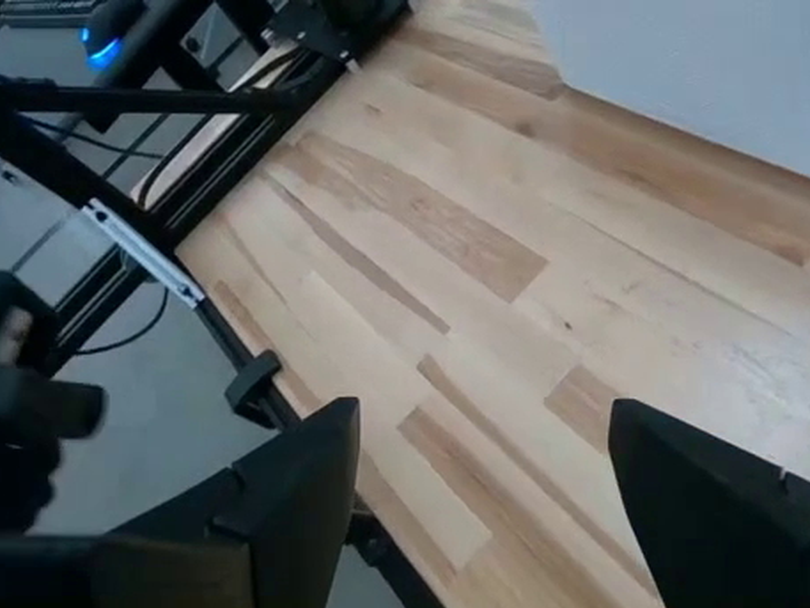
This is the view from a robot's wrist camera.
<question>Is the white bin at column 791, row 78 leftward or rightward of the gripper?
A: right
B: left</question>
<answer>A</answer>
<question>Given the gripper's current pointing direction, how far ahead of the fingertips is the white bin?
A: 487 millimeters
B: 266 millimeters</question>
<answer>B</answer>
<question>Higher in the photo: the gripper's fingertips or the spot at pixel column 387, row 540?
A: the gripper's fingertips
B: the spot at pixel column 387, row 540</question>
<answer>A</answer>
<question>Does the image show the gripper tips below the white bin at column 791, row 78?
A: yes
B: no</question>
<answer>A</answer>
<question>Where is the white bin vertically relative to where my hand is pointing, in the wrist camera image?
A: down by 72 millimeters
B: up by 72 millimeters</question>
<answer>B</answer>
